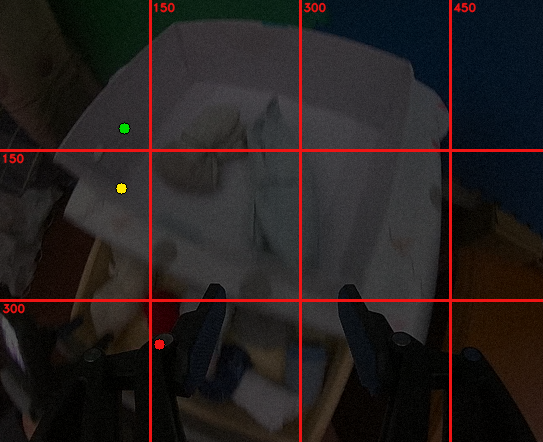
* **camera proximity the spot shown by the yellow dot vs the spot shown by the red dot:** the spot shown by the red dot
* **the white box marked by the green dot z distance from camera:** 0.258 m
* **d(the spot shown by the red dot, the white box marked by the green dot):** 0.278 m
